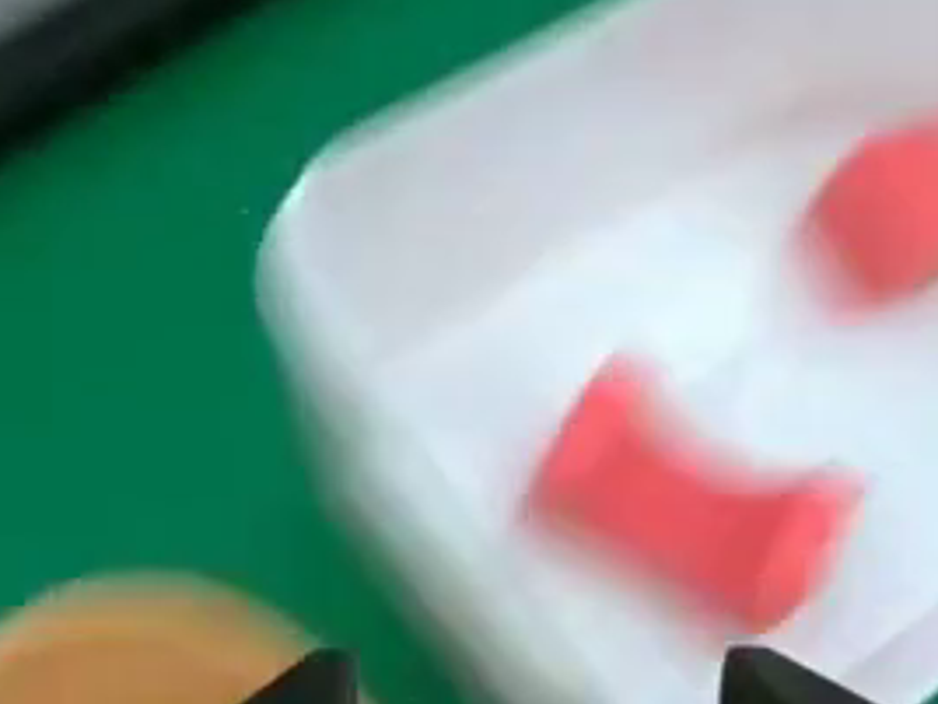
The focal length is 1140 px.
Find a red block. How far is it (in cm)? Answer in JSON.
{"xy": [733, 530], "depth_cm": 23.8}
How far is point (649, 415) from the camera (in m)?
0.241
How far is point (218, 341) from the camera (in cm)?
27.4
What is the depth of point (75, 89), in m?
0.286
